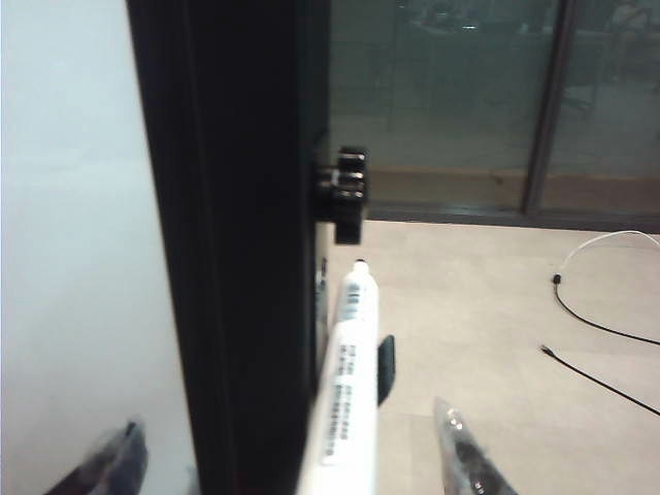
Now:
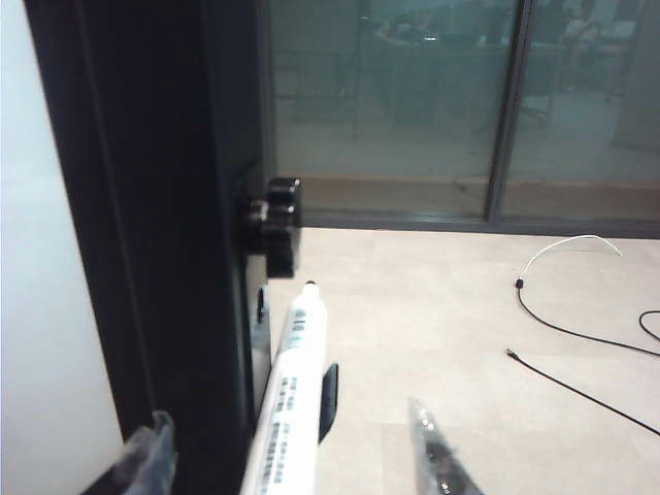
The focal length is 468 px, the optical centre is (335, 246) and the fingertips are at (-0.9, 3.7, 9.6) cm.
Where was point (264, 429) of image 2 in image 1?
[326, 390]
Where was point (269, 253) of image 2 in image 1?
[338, 219]
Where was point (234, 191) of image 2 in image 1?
[311, 156]
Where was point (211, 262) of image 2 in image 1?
[287, 225]
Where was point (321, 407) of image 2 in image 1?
[378, 374]
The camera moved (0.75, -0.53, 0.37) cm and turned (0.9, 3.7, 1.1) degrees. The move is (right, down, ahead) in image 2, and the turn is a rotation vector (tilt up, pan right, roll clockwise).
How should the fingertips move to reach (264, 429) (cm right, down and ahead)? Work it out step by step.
In image 1: (326, 390)
Lens distortion: small
Corrected for the turn = (326, 390) rotated by (-0.9, -3.7, -1.1) degrees = (298, 399)
Shift in x = 298 - 264 = 34 px
Pixels from centre = 298 - 335 = -37 px
Depth = (focal length * move right - pixels from centre * move ahead) / shift = (468 * 0.75 - (-37) * 0.37) / 34 = (351 - (-13.69)) / 34 = 364.69 / 34 = 10.7 cm
Right of the camera = (x - centre x) * depth / focal length = (264 - 335) * 10.7 / 468 = -1.6 cm
Down from the camera = (y - centre y) * depth / focal length = (429 - 246) * 10.7 / 468 = 4.2 cm
From the fingertips = (right, down, depth) - fingertips = (-1.6, 4.2, 10.7) - (-0.9, 3.7, 9.6) = (-0.7, 0.5, 1.1) cm
Between the fingers? maybe
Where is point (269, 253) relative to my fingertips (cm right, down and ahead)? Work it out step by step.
In image 1: (338, 219)
Lens distortion: small
Corrected for the turn = (338, 219) rotated by (-0.9, -3.7, -1.1) degrees = (307, 227)
Shift in x = 307 - 269 = 38 px
Pixels from centre = 307 - 335 = -28 px
Depth = (focal length * move right - pixels from centre * move ahead) / shift = (468 * 0.75 - (-28) * 0.37) / 38 = (351 - (-10.36)) / 38 = 361.36 / 38 = 9.5 cm
Right of the camera = (x - centre x) * depth / focal length = (269 - 335) * 9.5 / 468 = -1.3 cm
Down from the camera = (y - centre y) * depth / focal length = (253 - 246) * 9.5 / 468 = 0.1 cm
From the fingertips = (right, down, depth) - fingertips = (-1.3, 0.1, 9.5) - (-0.9, 3.7, 9.6) = (-0.4, -3.6, -0.1) cm
Between the fingers? no
